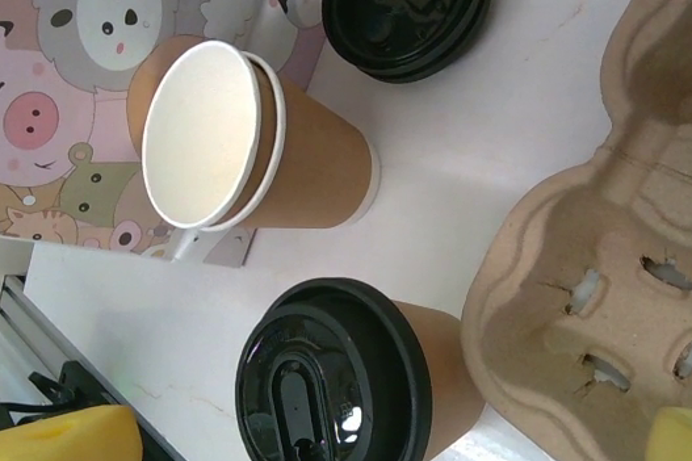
Q: If the camera were level and pointing due south, would the cup be toward the east or west?
A: East.
Q: Would a small rightward step of the gripper, as seen by the wrist camera, shrink its side-to-side gap to the cup?
A: No.
